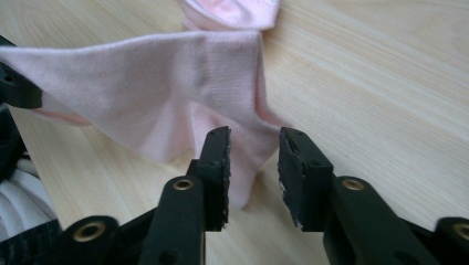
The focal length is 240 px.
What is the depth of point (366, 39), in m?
0.157
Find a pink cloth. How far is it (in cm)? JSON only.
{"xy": [212, 14], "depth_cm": 16.0}
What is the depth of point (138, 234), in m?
0.062
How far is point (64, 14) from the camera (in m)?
0.273
